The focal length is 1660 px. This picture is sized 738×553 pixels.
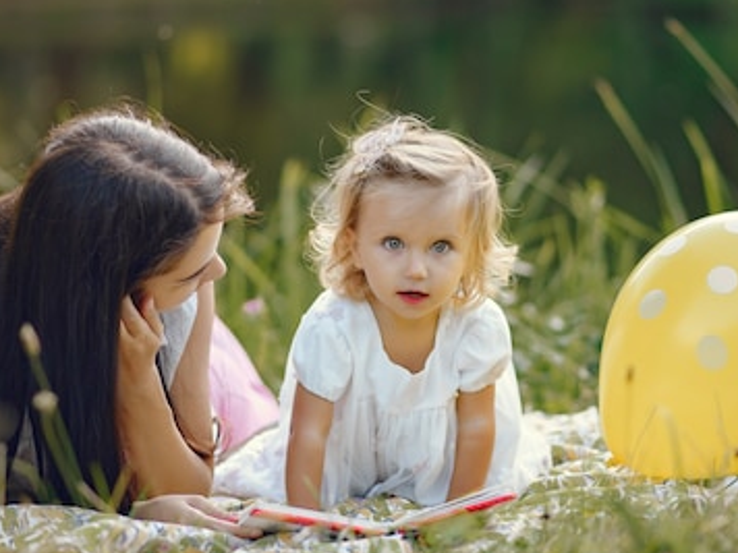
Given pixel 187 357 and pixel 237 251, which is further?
pixel 237 251

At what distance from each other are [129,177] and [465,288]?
588mm

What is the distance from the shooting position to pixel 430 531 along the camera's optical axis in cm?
224

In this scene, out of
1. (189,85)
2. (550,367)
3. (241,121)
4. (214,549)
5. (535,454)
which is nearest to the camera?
(214,549)

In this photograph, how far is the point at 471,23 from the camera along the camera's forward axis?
1858cm

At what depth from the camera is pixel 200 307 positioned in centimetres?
268

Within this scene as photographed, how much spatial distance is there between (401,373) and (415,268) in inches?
8.4

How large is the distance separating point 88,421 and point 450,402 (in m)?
0.59

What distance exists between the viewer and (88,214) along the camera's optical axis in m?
2.38

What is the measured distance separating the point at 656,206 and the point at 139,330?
5146 millimetres

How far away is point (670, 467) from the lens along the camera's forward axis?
8.16 ft

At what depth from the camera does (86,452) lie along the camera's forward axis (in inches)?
96.6

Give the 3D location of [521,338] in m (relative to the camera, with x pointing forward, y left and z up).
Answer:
(3.75, -0.34, -0.14)

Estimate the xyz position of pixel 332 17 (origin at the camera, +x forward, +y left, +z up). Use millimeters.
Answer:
(20007, 437, 3124)

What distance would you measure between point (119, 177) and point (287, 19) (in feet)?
58.8

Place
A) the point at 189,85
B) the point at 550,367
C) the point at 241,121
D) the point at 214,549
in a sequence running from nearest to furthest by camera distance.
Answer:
the point at 214,549 < the point at 550,367 < the point at 241,121 < the point at 189,85

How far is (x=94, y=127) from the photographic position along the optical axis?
248 centimetres

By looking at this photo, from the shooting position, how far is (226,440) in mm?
2990

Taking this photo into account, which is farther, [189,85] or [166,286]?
[189,85]

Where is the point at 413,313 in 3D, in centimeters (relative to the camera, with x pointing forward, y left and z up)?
(257, -7, -6)

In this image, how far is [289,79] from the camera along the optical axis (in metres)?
13.3

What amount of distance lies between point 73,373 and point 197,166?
1.17 feet
